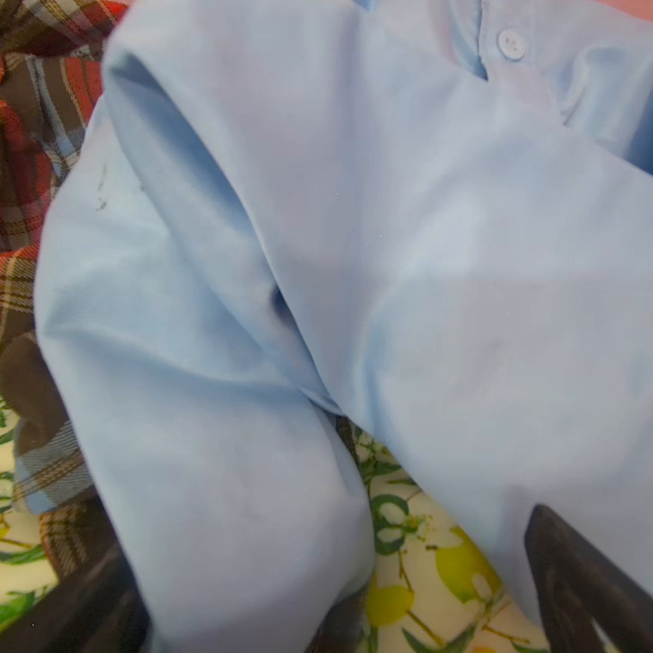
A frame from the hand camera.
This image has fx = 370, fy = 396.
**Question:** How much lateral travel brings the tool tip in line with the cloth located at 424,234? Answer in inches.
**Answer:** right: 1.1

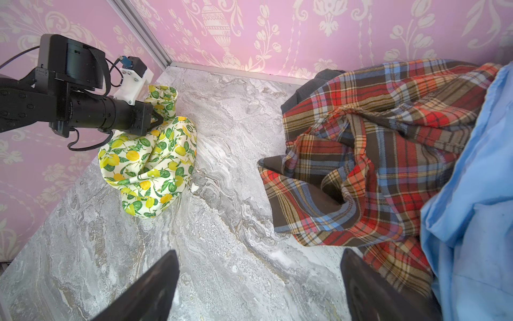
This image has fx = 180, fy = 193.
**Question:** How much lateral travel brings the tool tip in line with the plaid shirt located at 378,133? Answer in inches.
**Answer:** right: 5.6

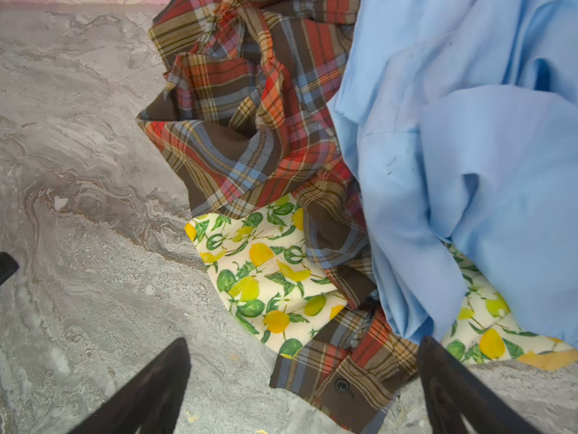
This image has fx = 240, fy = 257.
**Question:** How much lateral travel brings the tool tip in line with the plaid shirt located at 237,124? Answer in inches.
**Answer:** left: 2.1

